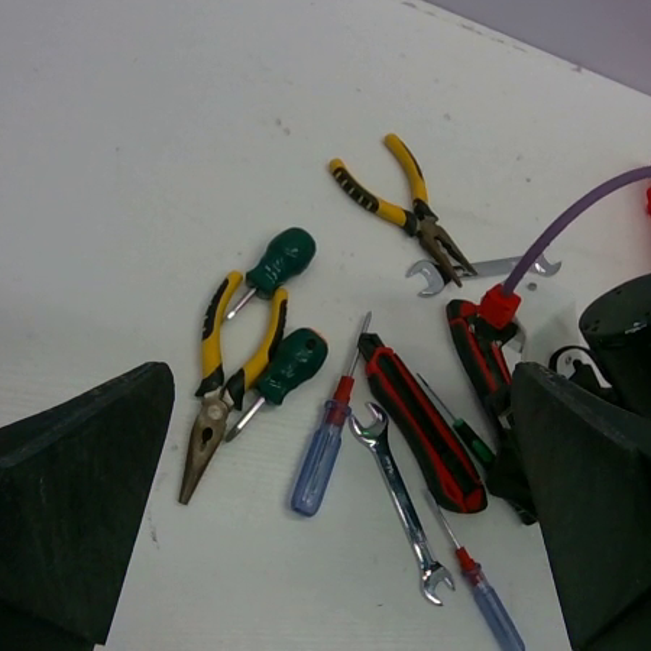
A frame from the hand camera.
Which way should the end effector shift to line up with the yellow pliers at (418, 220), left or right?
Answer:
Right.
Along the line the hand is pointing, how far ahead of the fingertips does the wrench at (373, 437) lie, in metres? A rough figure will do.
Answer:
About 0.11 metres.
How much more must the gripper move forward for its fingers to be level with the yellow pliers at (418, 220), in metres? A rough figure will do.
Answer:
About 0.30 metres.
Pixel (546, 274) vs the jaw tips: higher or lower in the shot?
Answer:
Higher.
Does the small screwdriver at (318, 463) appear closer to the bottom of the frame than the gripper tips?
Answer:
Yes.
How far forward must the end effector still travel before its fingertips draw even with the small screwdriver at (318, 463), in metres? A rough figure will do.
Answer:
About 0.08 metres.
